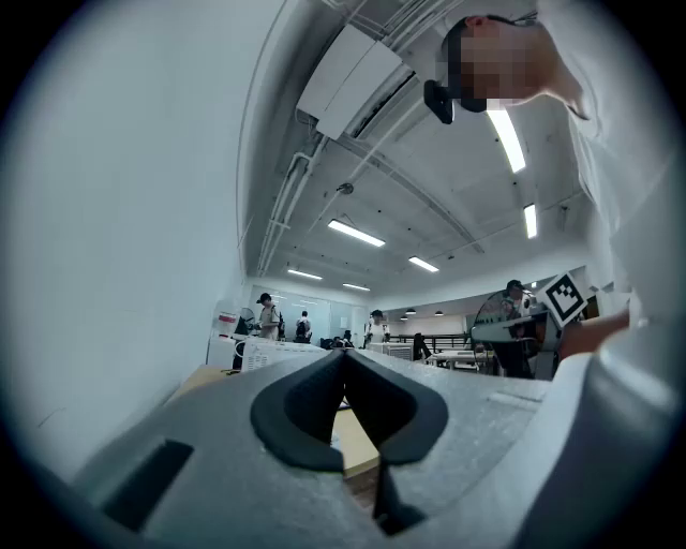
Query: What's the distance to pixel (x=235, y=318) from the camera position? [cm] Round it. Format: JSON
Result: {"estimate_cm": 171}
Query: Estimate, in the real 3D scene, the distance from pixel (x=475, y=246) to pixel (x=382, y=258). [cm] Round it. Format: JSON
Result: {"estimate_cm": 304}
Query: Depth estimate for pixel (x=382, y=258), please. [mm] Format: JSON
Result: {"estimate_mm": 5707}
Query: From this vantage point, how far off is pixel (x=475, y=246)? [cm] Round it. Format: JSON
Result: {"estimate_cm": 393}
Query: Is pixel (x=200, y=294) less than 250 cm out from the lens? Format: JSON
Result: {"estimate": true}
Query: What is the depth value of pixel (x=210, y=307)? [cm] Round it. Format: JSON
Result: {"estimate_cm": 141}
